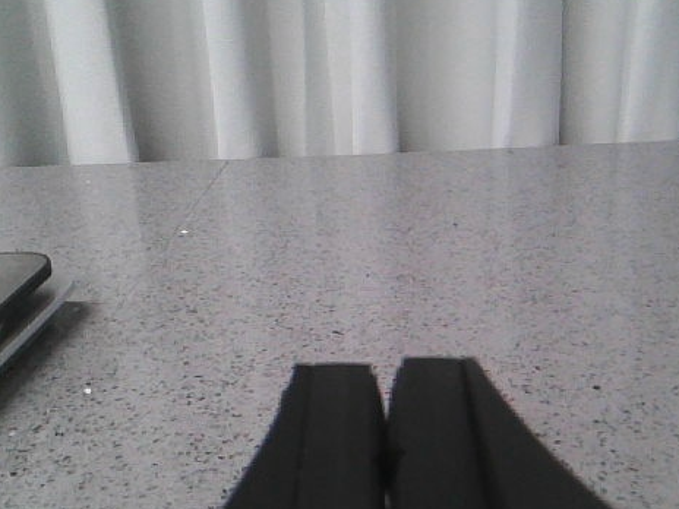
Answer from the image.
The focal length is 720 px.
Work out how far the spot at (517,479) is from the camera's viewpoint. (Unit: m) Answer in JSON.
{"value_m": 0.079}

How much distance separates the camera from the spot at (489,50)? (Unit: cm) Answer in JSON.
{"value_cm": 69.9}

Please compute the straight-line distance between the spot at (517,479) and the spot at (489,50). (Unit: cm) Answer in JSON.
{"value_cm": 67.3}

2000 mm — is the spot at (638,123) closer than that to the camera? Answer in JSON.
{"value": true}

